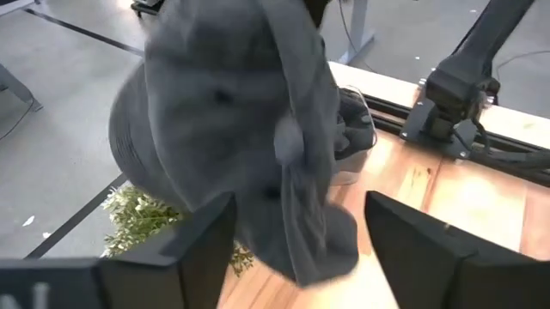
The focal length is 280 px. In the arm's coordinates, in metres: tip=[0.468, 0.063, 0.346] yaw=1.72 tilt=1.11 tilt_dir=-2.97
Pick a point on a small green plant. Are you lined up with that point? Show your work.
Small green plant: at (142, 214)
Going straight down, the gripper lands: below the picture
Offset right in the picture: about -0.159 m
Offset up in the picture: about 0.095 m
Picture right, in the arm's axes = (cos(yaw), sin(yaw)) = (cos(1.72), sin(1.72)) = (-0.149, 0.989)
Picture up, in the arm's axes = (-sin(yaw), cos(yaw)) = (-0.989, -0.149)
Move = offset right * picture right + offset up * picture up = -0.159 * (-0.149, 0.989) + 0.095 * (-0.989, -0.149) = (-0.070, -0.171) m
Target = tip + move = (0.468, 0.063) + (-0.070, -0.171) = (0.398, -0.108) m
Length of the move = sqrt((-0.070)^2 + (-0.171)^2) = 0.185 m
Lined up (within 0.02 m)? 0.185 >= 0.02, so no
